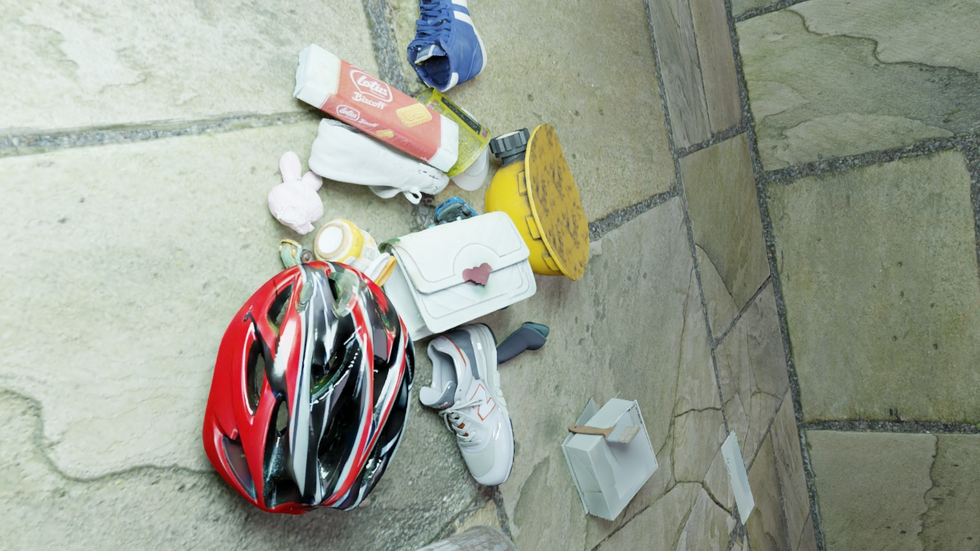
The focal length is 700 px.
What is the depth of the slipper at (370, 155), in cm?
91.9
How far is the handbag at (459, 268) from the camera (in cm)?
97.0
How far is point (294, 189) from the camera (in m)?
0.791
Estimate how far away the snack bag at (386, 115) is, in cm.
89.5
